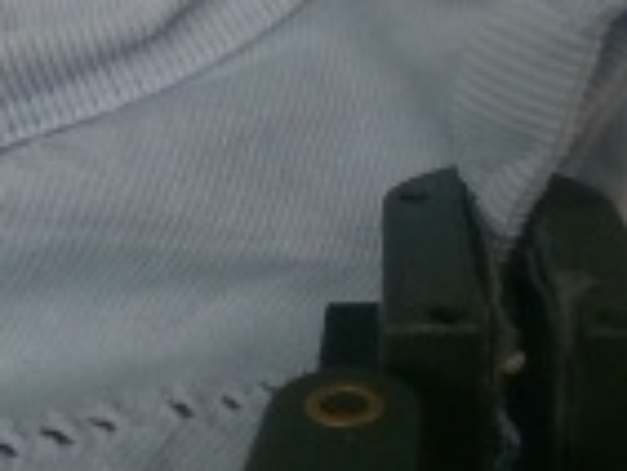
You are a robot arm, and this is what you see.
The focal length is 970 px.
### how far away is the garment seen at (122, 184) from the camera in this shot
11.4 cm

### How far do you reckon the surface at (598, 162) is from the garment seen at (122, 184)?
6.1 cm

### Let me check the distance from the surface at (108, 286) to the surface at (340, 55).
3.8 cm

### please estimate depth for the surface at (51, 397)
10.6 cm

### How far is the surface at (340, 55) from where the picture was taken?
11.5 cm

